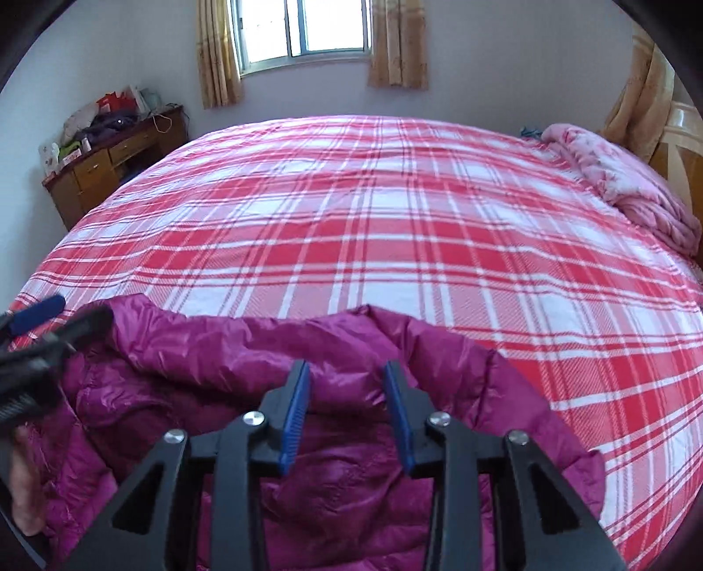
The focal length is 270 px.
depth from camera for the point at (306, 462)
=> Around 10.8cm.
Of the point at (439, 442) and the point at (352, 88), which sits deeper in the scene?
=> The point at (352, 88).
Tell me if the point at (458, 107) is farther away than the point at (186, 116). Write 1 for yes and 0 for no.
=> 0
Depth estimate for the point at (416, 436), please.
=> Around 7.1cm.
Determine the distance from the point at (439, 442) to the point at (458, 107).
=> Around 189.2cm.
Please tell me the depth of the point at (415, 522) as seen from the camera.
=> Around 8.4cm.
